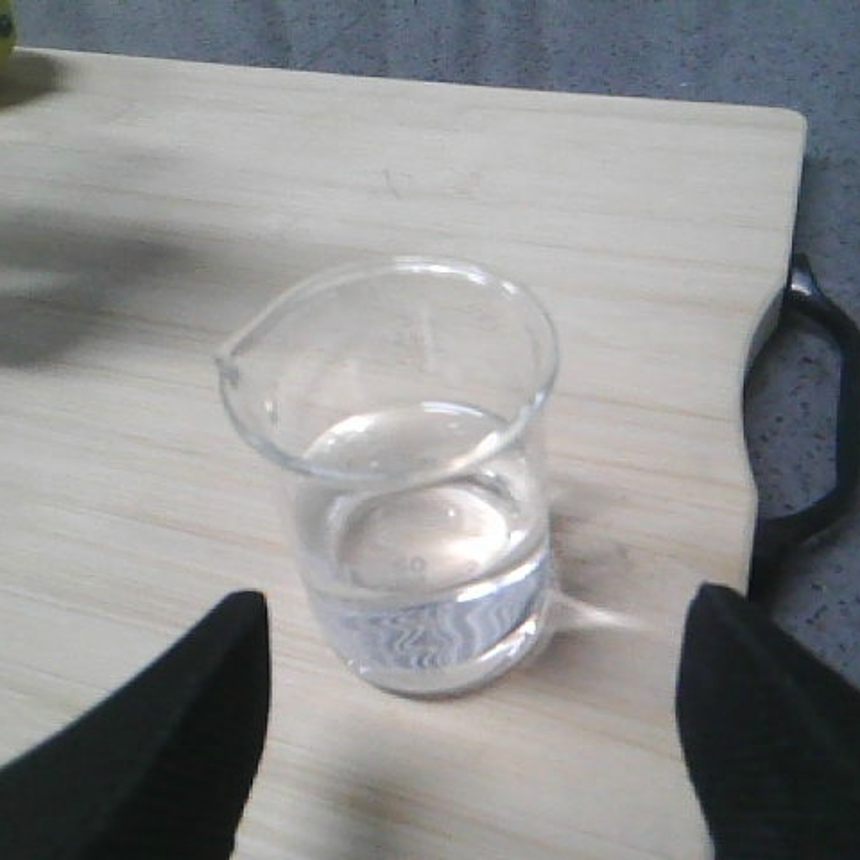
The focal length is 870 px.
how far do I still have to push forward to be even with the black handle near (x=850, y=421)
Approx. 3.8 inches.
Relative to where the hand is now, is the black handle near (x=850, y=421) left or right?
It's right for the black handle near (x=850, y=421).
